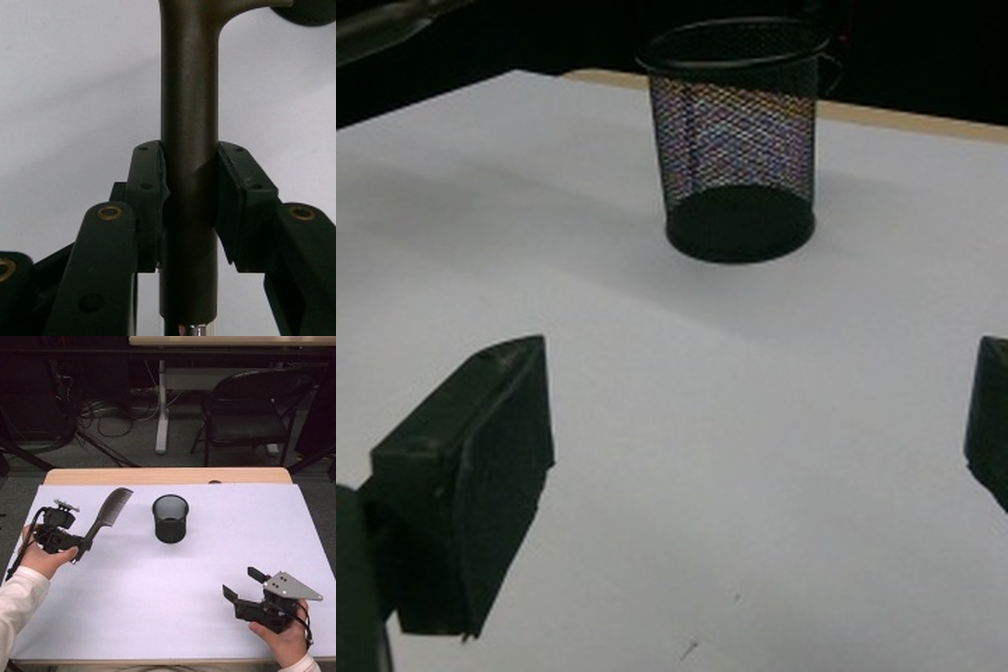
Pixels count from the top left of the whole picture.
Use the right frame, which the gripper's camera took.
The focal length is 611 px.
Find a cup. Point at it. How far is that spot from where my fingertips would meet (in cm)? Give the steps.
Where the fingertips would meet: pixel (755, 370), depth ~ 11.2 cm
Cup: pixel (737, 135), depth ~ 27.1 cm
Forward = object depth - fingertip depth = 27.1 - 11.2 = 15.9 cm
Right of the fingertips ~ 0.5 cm
Down from the fingertips ~ -9.5 cm
Total distance = sqrt(forward**2 + right**2 + down**2) = sqrt(15.9**2 + 0.5**2 + (-9.5)**2) = 18.5 cm
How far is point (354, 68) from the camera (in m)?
1.207
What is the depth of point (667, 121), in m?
0.282
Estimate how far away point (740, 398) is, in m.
0.235
